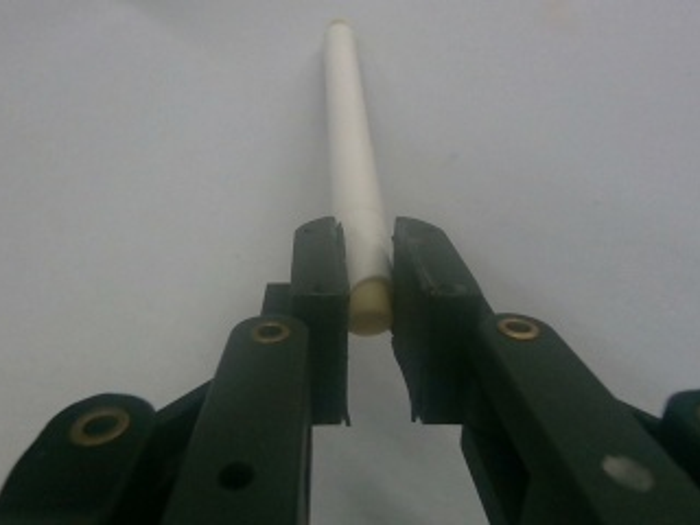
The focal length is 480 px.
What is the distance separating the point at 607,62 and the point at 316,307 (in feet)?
0.58

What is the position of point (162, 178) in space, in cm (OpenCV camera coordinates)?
(-6.6, -3.0, 16.4)

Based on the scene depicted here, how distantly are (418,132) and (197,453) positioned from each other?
0.15 m

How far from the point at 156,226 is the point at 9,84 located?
10.2cm

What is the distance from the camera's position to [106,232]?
0.15 meters

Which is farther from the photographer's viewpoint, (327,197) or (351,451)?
(327,197)

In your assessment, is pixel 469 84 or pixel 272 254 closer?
pixel 272 254

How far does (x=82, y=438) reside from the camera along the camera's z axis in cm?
5.5

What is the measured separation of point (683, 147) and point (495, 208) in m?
0.07

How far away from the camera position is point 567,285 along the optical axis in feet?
0.47

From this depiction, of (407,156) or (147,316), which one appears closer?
(147,316)

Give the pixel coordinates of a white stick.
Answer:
(353, 152)

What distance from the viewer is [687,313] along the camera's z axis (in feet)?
0.46

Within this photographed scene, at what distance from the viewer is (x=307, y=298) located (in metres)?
0.08

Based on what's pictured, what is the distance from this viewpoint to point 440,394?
8.1 centimetres

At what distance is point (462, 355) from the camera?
7.9cm

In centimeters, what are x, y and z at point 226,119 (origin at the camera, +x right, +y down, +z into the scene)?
(-4.6, -5.4, 17.7)

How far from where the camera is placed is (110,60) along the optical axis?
0.19m
